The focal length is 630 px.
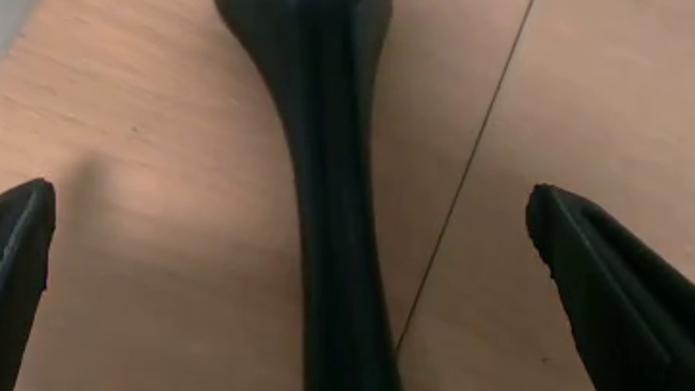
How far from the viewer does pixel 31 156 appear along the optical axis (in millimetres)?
156

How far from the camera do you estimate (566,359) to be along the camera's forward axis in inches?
6.46

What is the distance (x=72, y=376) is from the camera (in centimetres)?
14.5

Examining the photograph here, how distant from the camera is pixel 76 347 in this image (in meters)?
0.15

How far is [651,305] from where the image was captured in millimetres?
100

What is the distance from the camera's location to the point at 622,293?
103 millimetres
